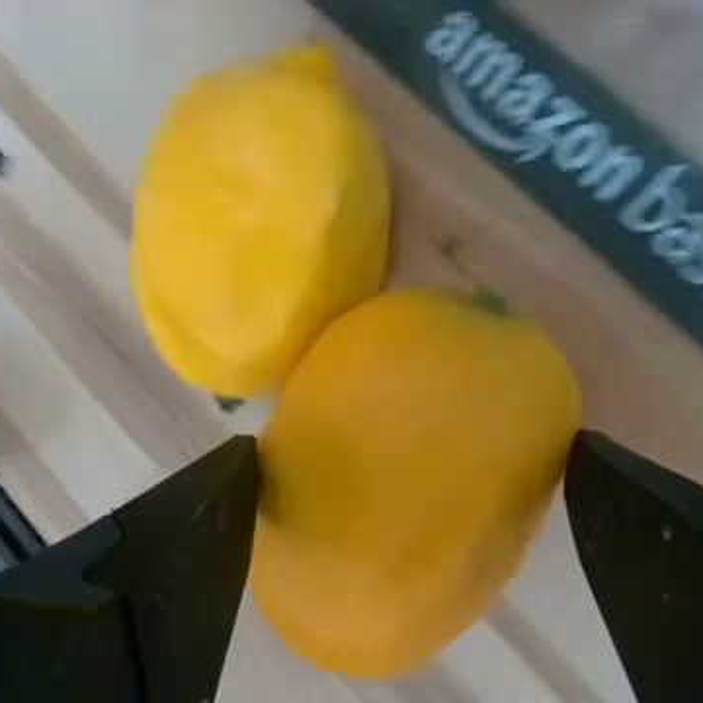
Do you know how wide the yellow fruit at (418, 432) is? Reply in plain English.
About 48 millimetres across.
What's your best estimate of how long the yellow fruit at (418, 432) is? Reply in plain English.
It comes to about 67 millimetres.
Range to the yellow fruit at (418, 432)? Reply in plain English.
Depth: 97 millimetres.
